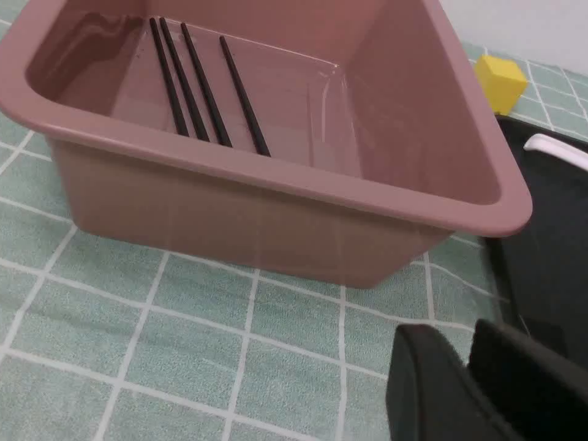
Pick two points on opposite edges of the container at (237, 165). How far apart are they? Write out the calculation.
Physical span ≈ 20.6 cm
Edge pixels: (49, 143), (506, 143)
Apparent span = 506 − 49 = 457 px
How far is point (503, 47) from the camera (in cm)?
58.8
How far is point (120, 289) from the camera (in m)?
0.250
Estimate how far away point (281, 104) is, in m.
0.394
